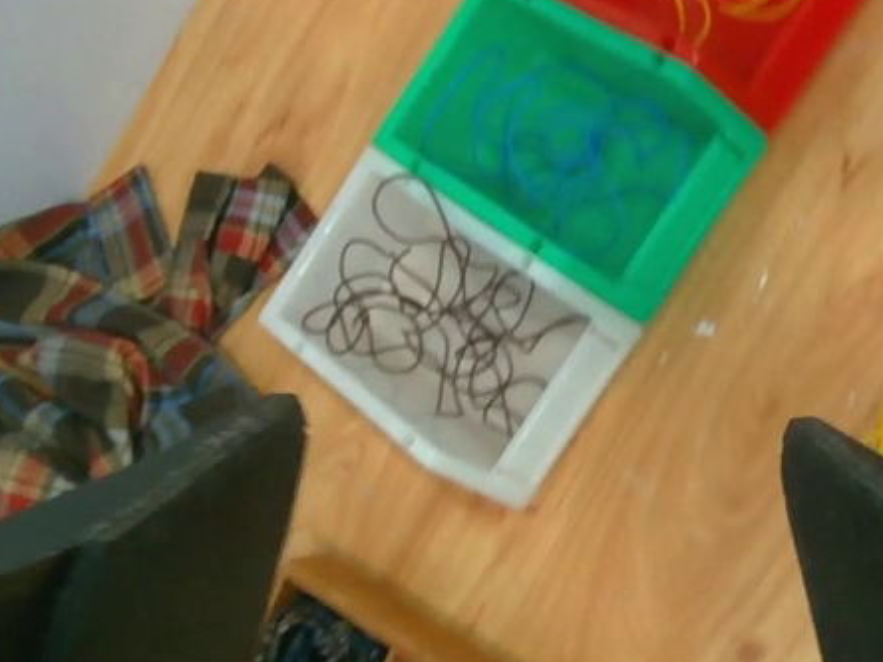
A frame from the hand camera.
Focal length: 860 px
To reach the red bin at pixel 786,50, which way would the white bin at pixel 577,414 need to slide across the image, right or left? Return JSON.
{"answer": "right"}
left or right: which way must the green bin at pixel 665,253 shift to be centred horizontally in the frame? Return JSON.
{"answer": "left"}
Is a 17 inches forward movement of the gripper going to undershoot the red bin at pixel 786,50 with the fingertips? Return JSON.
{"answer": false}
with the white bin at pixel 577,414 as reference, is the green bin at pixel 665,253 up or down in the image
Return JSON.
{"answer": "up"}
